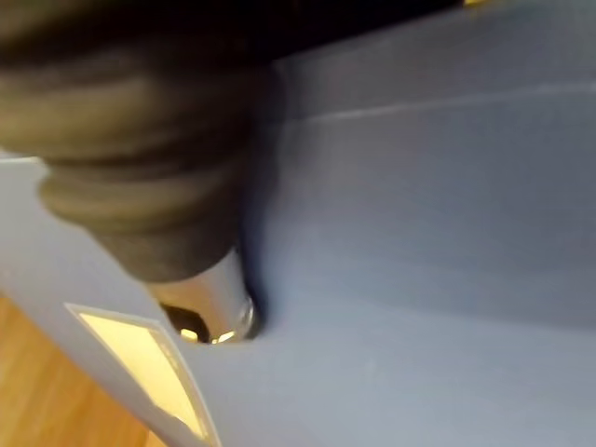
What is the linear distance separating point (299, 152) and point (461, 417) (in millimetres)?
94

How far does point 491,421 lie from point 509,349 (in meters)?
0.035

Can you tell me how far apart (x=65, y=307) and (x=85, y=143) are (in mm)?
148

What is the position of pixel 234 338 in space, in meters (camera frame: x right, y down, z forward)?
(-0.019, 0.036, 0.098)

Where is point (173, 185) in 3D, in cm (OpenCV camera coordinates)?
(-2.2, -0.9, 5.5)

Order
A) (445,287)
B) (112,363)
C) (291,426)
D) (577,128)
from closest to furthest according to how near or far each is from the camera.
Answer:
(577,128) < (445,287) < (291,426) < (112,363)

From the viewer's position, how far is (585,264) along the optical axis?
0.050 metres

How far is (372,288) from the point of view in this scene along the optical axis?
7.0 cm

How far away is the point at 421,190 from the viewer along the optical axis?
0.053 metres

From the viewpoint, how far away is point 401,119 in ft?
0.158

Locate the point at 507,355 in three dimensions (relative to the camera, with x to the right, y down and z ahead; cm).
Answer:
(5.2, 2.9, 6.7)

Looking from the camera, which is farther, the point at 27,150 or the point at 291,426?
the point at 291,426

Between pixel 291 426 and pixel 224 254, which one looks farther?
pixel 291 426

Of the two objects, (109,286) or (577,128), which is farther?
(109,286)

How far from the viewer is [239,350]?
10.9 centimetres

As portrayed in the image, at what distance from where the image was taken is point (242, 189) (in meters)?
0.066

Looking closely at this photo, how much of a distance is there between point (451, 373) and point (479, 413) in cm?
2.0

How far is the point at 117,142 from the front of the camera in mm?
47

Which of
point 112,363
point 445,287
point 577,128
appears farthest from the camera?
point 112,363

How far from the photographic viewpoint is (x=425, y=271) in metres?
0.062

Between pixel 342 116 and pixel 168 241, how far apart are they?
4.6 cm

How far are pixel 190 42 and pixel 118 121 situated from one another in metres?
0.016

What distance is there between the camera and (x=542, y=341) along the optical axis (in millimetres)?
62
